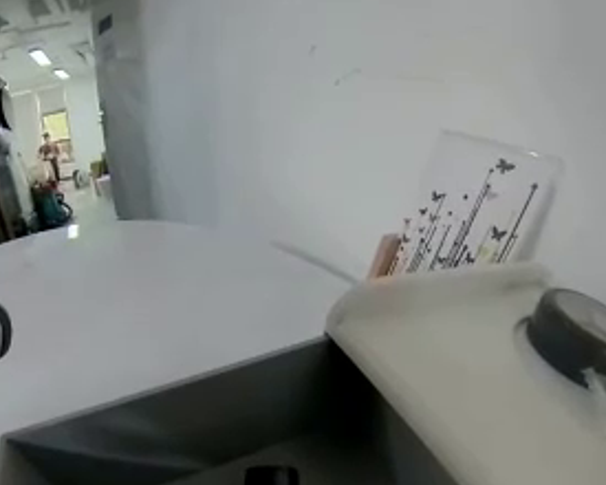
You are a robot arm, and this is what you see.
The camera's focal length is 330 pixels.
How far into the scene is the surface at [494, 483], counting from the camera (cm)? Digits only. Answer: 6.2
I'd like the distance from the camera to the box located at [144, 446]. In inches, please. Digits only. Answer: 3.8
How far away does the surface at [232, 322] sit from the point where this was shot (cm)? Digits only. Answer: 24.3
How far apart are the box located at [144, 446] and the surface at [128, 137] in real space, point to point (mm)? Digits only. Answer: 3125
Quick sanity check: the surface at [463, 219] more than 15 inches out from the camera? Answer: No.
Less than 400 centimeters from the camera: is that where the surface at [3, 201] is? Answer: Yes.
